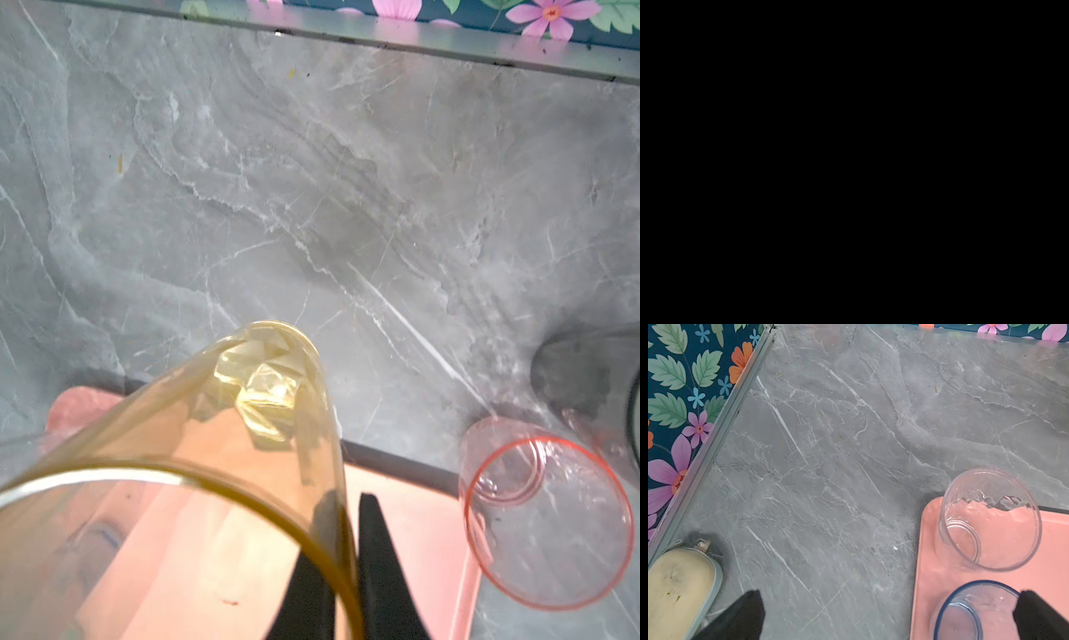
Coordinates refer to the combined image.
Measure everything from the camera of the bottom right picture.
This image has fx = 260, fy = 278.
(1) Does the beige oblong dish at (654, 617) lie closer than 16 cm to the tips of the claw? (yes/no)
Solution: no
